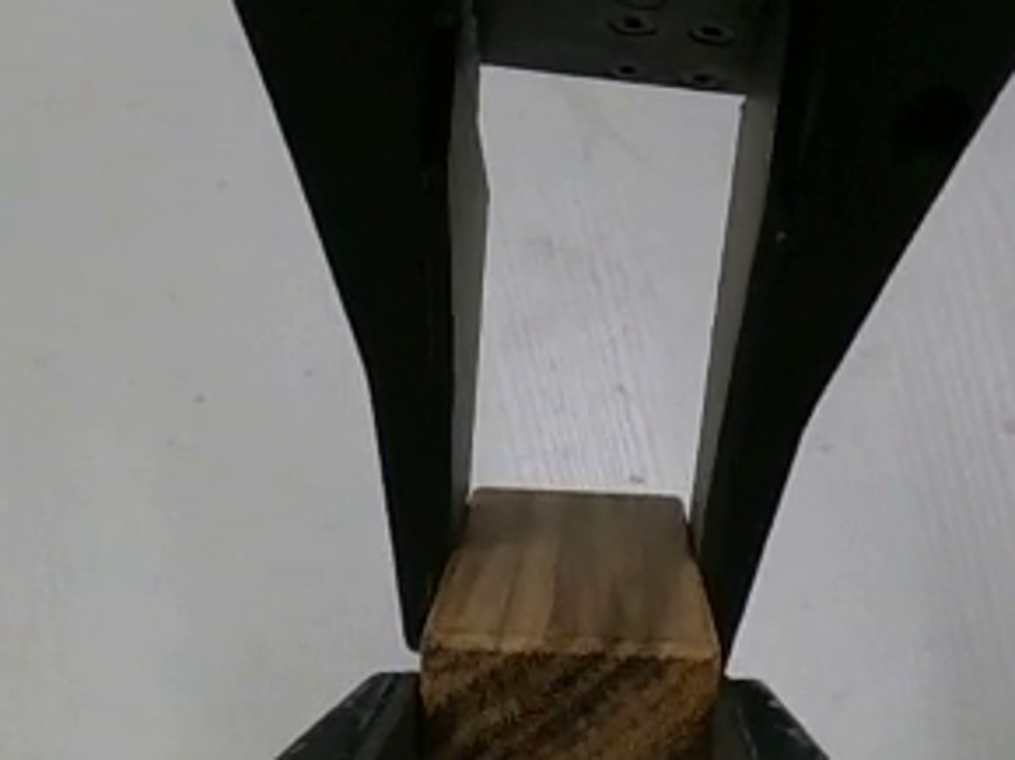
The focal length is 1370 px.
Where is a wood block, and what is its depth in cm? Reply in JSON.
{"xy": [572, 660], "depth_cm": 14.0}
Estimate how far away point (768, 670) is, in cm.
44.2
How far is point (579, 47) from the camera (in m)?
0.176
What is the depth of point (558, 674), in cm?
14.1
